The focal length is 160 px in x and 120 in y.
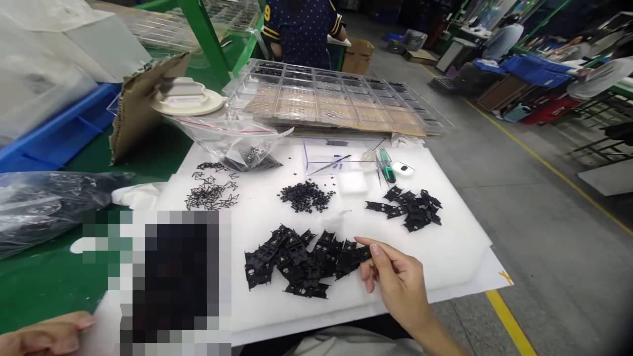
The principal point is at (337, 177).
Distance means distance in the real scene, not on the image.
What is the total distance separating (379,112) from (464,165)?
1.59 metres

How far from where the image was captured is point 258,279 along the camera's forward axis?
20.3 cm

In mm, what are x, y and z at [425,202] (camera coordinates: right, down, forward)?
(177, 67, 318)

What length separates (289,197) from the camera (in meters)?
0.28

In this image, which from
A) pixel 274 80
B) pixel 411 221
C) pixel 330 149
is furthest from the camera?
pixel 274 80

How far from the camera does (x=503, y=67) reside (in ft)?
6.58

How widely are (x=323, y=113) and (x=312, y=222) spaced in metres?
0.31

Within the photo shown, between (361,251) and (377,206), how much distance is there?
11.6 cm

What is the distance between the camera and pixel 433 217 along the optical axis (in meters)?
0.30

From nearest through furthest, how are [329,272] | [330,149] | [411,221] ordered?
[329,272], [411,221], [330,149]

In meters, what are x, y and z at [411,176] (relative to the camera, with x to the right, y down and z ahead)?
(0.170, -0.004, 0.364)

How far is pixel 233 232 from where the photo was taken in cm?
24.0

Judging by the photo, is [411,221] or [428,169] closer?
[411,221]

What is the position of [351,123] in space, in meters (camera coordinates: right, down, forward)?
(0.033, -0.163, 0.364)

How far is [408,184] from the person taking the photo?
0.35m

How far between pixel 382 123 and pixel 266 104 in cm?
27.4

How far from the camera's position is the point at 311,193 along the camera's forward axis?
30.0 cm

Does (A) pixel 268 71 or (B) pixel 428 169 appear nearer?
(B) pixel 428 169

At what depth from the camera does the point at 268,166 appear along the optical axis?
299mm

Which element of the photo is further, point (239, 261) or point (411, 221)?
point (411, 221)

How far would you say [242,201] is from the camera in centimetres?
27.0

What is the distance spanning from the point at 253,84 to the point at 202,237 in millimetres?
468

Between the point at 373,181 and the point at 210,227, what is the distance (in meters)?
0.29
